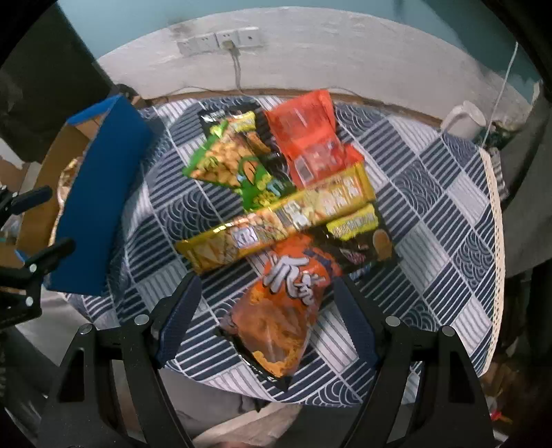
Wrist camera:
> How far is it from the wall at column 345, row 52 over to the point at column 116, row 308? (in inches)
36.2 inches
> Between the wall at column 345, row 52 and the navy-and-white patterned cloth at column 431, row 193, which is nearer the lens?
the navy-and-white patterned cloth
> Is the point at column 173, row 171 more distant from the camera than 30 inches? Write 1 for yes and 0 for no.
0
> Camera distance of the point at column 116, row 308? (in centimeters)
23.6 centimeters
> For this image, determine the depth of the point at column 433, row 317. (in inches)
7.7 inches
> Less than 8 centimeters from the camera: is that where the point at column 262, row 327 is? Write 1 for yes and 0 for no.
0
